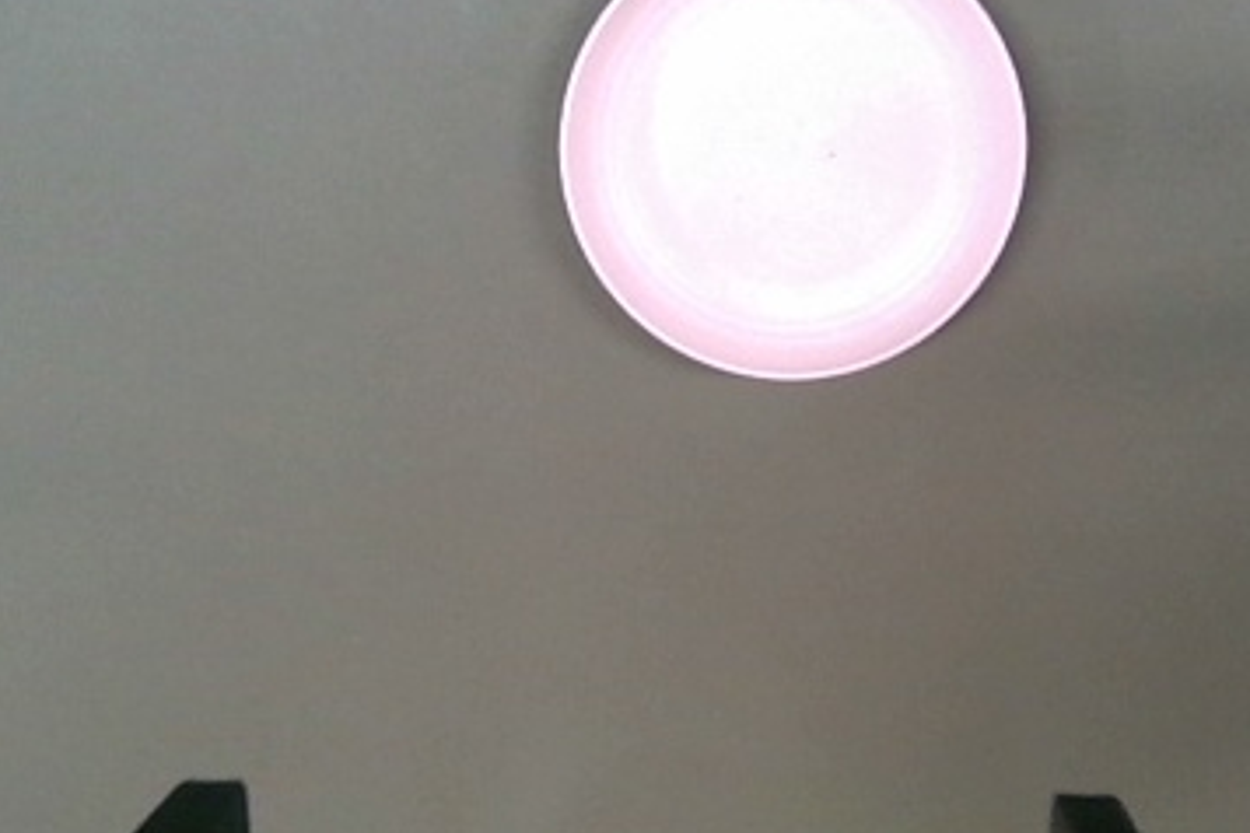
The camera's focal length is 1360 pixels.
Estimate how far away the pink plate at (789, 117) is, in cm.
57.6
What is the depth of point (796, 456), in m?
0.640
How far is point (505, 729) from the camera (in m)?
0.679
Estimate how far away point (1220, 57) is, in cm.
59.1
